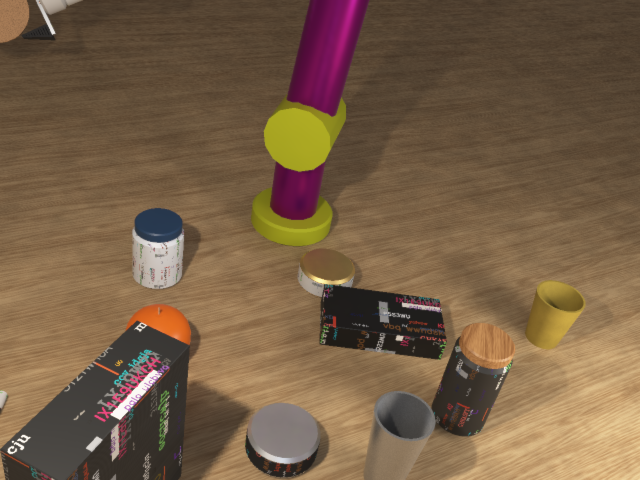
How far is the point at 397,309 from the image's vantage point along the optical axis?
998 mm

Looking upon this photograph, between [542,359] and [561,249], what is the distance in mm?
308

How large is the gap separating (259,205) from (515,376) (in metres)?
0.482

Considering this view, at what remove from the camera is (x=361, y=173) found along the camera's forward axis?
136.1cm

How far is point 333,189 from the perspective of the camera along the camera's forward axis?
4.259 ft

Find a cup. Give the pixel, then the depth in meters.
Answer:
(549, 318), 0.996 meters

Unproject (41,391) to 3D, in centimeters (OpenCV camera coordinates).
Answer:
(-33.2, 18.1, 83.4)

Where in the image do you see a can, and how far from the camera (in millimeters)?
[324,270], 1046 millimeters

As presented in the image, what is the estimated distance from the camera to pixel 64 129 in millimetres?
1317

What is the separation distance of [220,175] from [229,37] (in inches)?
26.42

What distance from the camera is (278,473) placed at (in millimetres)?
782

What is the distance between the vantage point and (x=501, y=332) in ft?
2.747

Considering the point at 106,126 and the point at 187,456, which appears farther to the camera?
the point at 106,126

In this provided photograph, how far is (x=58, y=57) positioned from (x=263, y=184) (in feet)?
2.083

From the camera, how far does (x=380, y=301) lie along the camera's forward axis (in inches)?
39.59

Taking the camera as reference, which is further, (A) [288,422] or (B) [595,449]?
(B) [595,449]

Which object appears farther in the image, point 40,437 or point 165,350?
point 165,350

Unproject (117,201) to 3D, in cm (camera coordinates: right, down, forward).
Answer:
(-33.6, -6.4, 116.2)

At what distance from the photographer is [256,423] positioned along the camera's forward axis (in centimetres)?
80.3
